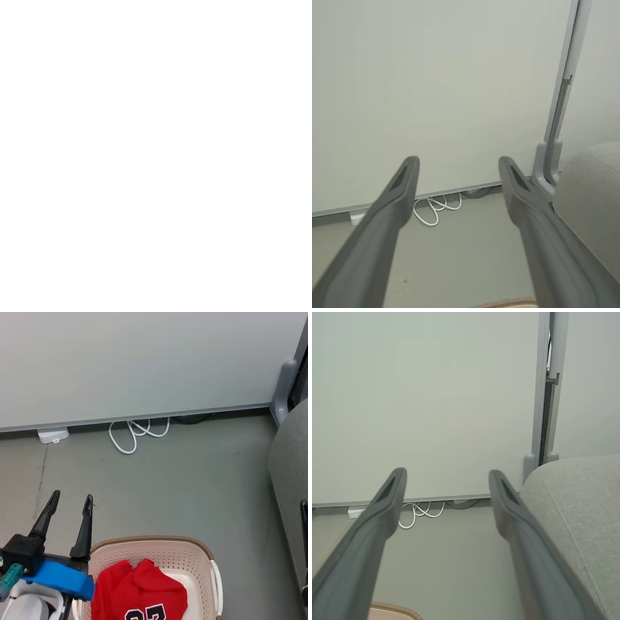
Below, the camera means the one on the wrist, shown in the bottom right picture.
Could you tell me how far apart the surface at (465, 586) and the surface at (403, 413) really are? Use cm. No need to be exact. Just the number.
57
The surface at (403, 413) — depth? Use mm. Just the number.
689
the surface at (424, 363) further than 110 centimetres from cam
no
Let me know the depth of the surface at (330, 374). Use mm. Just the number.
624
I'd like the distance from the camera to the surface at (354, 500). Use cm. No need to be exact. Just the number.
86
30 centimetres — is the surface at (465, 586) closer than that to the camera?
no
